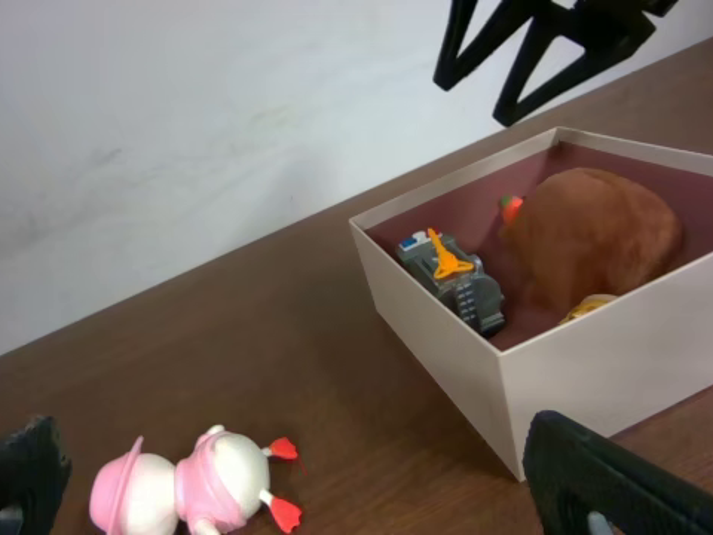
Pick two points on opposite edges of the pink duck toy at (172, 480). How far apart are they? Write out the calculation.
Physical size ≈ 10.3 cm
Edges: (93, 482), (268, 478)
Size in the image = √((268 − 93)² + (482 − 478)²) = 175 px
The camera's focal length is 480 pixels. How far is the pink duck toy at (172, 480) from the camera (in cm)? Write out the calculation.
Distance from the camera = focal length × physical size ÷ size in the image = 480 × 10.3 ÷ 175 = 28.3 cm
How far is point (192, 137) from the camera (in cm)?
57.0
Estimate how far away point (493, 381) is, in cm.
23.1
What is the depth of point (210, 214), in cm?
61.3
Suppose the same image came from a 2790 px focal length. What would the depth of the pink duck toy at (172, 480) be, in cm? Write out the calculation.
Distance from the camera = focal length × physical size ÷ size in the image = 2790 × 10.3 ÷ 175 = 164.2 cm
